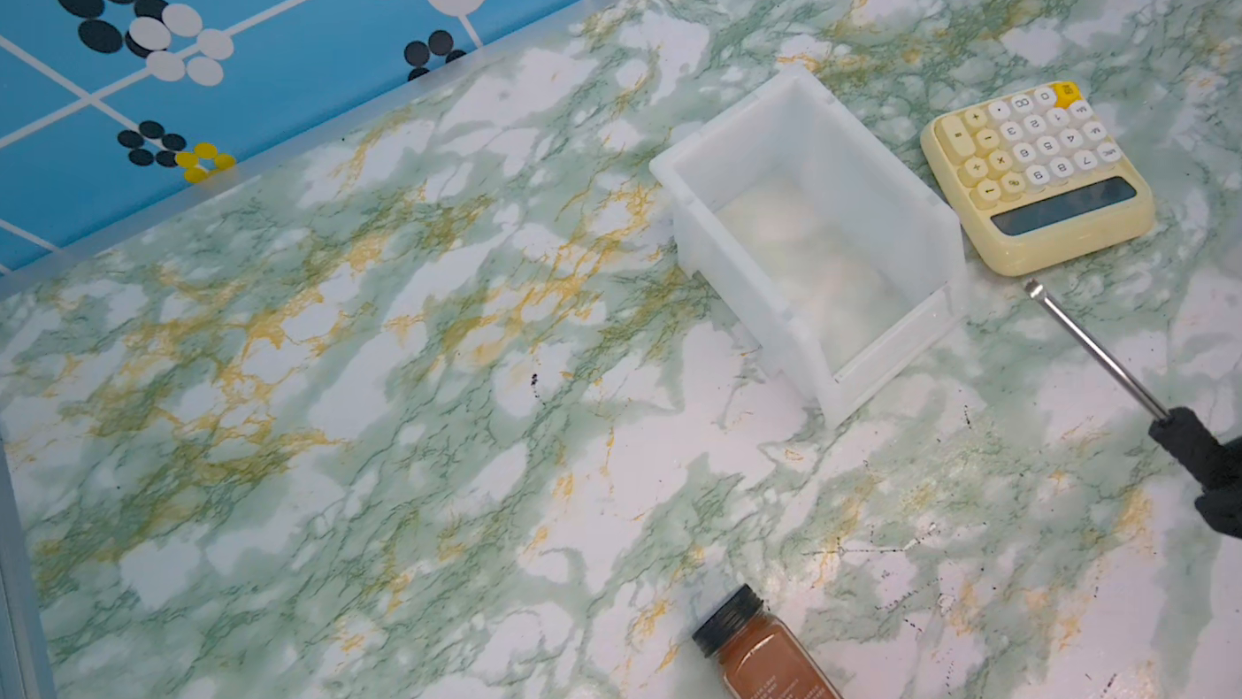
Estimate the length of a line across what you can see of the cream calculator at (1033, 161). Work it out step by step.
Real span ≈ 12.4 cm
Opposite edges: (1011, 95), (1067, 259)
Apparent span = √((1067 − 1011)² + (259 − 95)²) = 173 px
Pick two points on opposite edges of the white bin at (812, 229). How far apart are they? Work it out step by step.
Real span ≈ 18.7 cm
Opposite edges: (712, 120), (918, 352)
Apparent span = √((918 − 712)² + (352 − 120)²) = 310 px
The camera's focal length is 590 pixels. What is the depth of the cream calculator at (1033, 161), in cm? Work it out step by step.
Distance = focal length × real span / apparent span = 590 × 12.4 / 173 = 42.3 cm
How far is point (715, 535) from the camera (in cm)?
36.7
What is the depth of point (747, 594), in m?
0.322
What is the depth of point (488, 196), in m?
0.445
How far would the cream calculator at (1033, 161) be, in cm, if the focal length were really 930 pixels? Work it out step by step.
Distance = focal length × real span / apparent span = 930 × 12.4 / 173 = 66.7 cm
